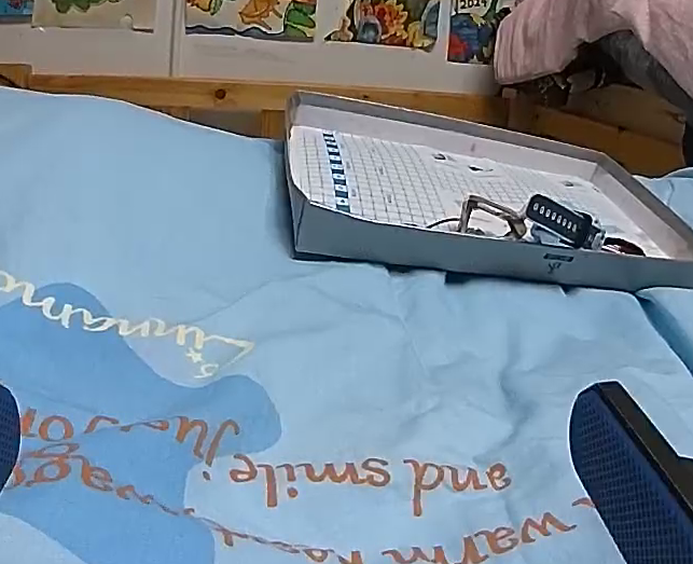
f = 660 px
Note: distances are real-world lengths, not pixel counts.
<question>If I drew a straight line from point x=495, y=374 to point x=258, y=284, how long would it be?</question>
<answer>14.7 centimetres.</answer>
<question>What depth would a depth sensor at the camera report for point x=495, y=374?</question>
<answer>36.7 centimetres.</answer>
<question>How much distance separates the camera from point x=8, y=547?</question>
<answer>16.6 centimetres.</answer>
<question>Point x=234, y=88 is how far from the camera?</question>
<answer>123.6 centimetres.</answer>
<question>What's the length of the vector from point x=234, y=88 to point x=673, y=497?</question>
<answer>125.1 centimetres.</answer>
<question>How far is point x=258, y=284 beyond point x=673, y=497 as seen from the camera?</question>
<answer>31.1 centimetres.</answer>
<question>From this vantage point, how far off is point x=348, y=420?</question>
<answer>29.9 centimetres.</answer>
